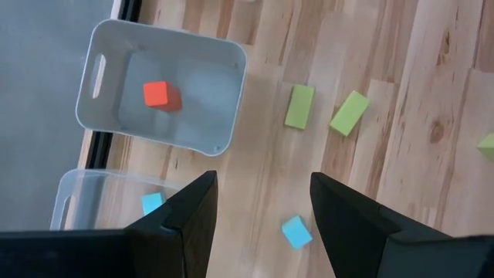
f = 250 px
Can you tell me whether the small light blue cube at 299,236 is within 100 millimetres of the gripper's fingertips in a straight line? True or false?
False
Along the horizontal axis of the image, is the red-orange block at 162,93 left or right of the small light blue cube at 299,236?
Left
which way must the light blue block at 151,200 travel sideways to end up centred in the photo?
Right
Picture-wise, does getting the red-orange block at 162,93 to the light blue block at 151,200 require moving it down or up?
Down
